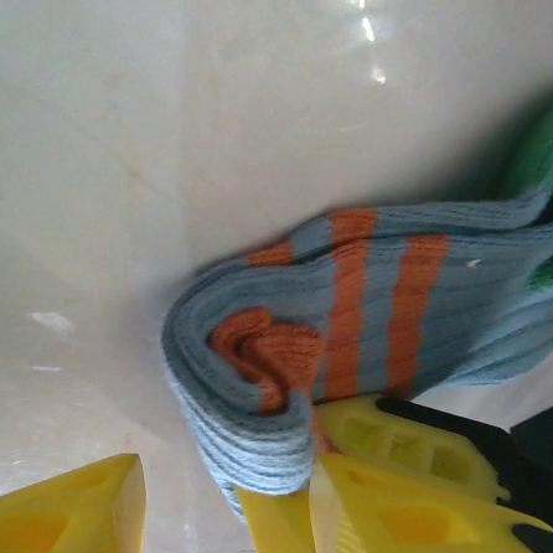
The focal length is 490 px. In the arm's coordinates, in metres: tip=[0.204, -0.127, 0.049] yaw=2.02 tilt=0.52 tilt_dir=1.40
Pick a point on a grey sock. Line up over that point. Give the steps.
Grey sock: at (404, 310)
Going straight down, the gripper lands at: (204, 434)
Offset right in the picture ≈ 0.061 m
Offset up in the picture ≈ 0.002 m
Picture right, in the arm's axes = (cos(yaw), sin(yaw)) = (cos(2.02), sin(2.02)) = (-0.434, 0.901)
Picture up, in the arm's axes = (-sin(yaw), cos(yaw)) = (-0.901, -0.434)
Move = offset right × picture right + offset up × picture up = 0.061 × (-0.434, 0.901) + 0.002 × (-0.901, -0.434) = (-0.028, 0.054) m
New position = tip + move = (0.204, -0.127) + (-0.028, 0.054) = (0.176, -0.073) m
Length of the move = √((-0.028)² + 0.054²) = 0.061 m
Already lined up (within 0.02 m)? 0.061 ≥ 0.02, so no
